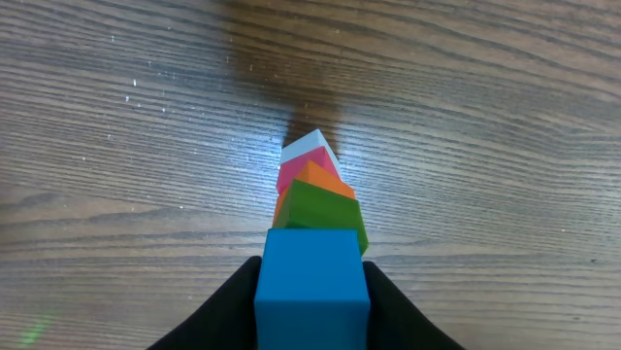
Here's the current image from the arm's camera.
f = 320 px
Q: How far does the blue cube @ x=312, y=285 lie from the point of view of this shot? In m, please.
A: approximately 0.082 m
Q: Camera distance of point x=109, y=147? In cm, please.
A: approximately 19.2 cm
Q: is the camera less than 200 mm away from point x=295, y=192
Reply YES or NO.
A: YES
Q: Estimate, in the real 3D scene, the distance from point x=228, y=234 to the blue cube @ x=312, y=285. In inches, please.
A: approximately 6.0 in
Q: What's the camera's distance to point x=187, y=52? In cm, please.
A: approximately 16.9 cm
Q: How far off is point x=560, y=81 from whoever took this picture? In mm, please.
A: approximately 176 mm
